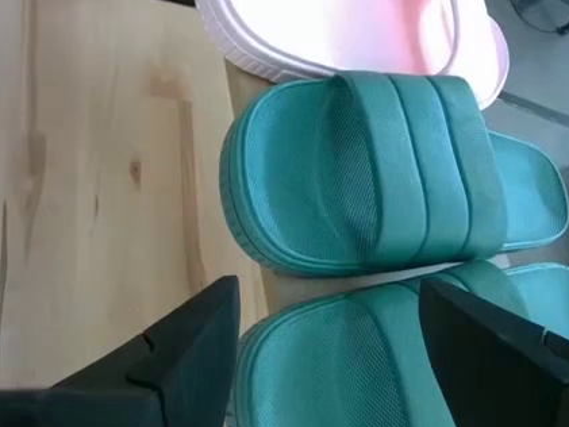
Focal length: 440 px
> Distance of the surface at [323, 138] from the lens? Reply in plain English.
It's 20.9 cm away.
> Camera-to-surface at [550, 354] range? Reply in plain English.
The depth is 6.6 cm.
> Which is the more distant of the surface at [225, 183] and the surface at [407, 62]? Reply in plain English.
It's the surface at [407, 62].
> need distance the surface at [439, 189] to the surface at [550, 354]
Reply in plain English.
I get 14.0 cm.
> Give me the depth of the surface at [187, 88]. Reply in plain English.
I'd estimate 38.7 cm.
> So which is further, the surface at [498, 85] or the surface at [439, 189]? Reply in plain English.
The surface at [498, 85] is further away.
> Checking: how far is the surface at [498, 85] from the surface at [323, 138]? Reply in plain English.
About 14.7 cm.
